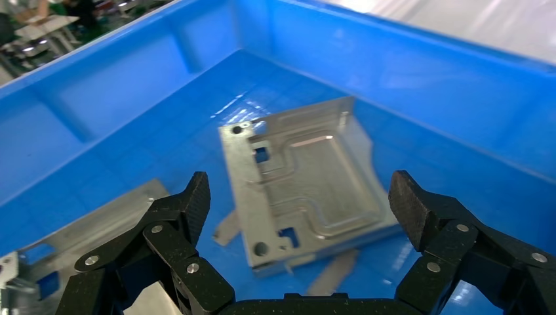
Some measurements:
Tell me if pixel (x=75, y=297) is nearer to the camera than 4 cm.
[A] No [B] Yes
A
